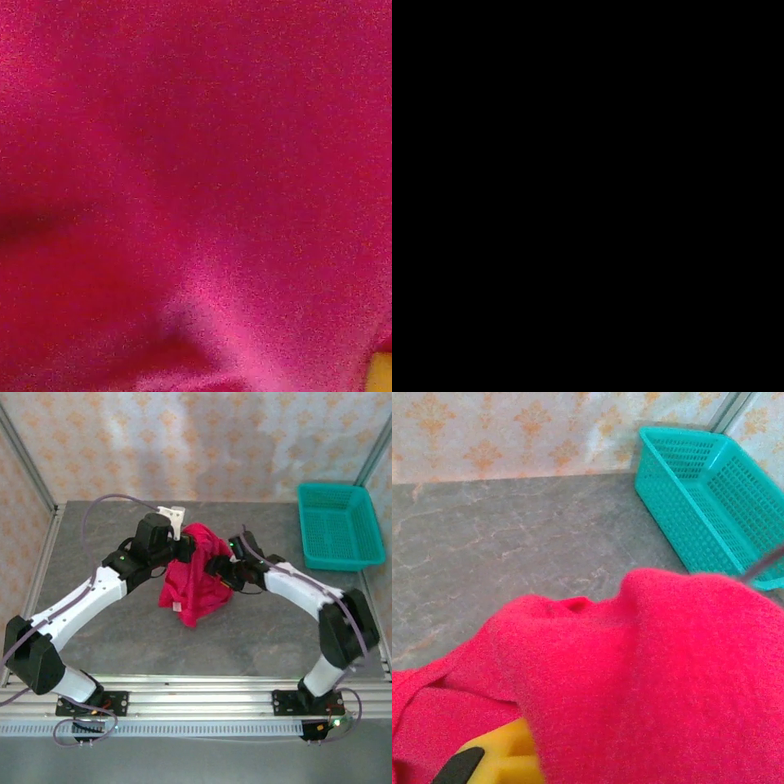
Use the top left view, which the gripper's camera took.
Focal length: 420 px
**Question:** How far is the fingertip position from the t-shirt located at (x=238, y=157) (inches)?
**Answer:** 2.0 in

